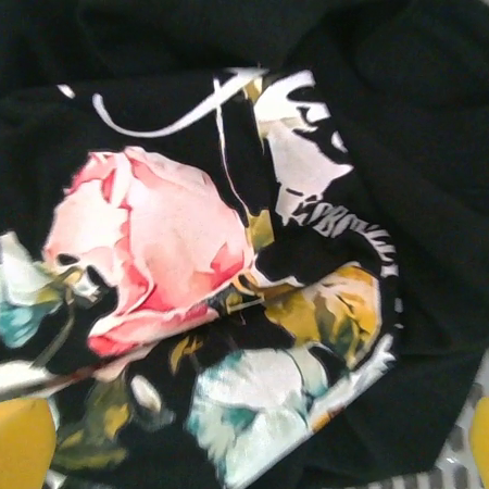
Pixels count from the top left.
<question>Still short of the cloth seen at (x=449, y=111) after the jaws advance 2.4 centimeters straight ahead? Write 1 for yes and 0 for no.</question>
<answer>1</answer>
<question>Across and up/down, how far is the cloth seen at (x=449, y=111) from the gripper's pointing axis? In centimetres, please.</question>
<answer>5.3 to the right, 5.7 up</answer>
